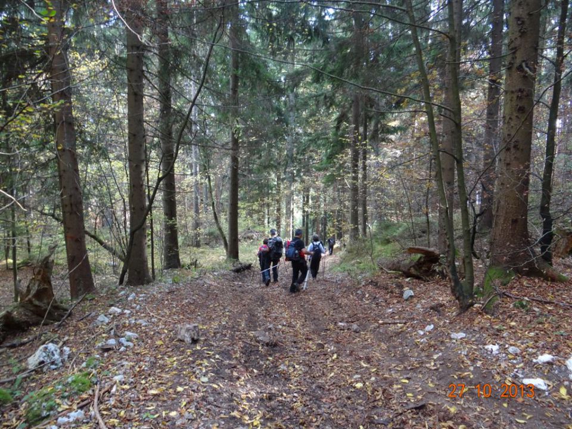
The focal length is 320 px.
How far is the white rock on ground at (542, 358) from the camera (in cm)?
348.6
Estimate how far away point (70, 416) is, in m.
2.943
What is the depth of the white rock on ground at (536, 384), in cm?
324.8
